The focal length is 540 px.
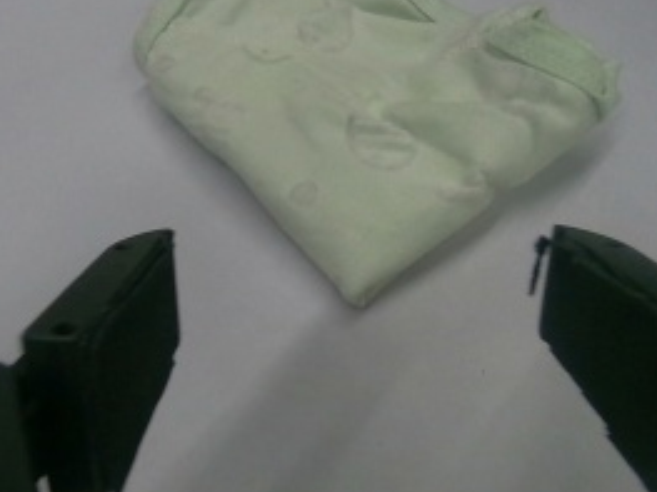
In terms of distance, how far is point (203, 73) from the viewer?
0.581 feet

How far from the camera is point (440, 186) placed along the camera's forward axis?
151mm

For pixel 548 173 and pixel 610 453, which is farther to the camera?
pixel 548 173

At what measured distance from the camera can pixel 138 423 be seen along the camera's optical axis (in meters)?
0.080

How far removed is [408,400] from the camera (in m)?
0.142

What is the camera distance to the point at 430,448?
0.447ft

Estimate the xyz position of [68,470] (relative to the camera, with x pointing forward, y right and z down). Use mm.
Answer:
(68, -33, 28)

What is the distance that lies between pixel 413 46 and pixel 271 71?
0.051 metres

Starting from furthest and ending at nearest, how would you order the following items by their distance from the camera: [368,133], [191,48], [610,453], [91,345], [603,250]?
[191,48]
[368,133]
[610,453]
[603,250]
[91,345]

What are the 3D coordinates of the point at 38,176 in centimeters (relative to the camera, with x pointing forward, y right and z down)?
(18.1, -10.0, -2.4)

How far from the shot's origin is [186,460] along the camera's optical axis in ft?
0.445

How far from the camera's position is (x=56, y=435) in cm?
6.6

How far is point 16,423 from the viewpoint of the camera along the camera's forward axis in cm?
5.6

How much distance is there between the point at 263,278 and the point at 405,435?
5.9 centimetres

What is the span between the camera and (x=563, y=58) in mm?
153

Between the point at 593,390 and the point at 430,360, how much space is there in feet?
0.205

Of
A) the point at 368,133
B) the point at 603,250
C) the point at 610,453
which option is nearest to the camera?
the point at 603,250

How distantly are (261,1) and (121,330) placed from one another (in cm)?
15.8

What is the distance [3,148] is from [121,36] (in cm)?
6.7

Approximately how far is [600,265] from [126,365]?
0.236 feet

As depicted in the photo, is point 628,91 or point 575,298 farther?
point 628,91

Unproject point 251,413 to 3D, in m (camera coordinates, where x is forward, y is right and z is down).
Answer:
(0.141, -0.020, 0.043)

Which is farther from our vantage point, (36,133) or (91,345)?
(36,133)
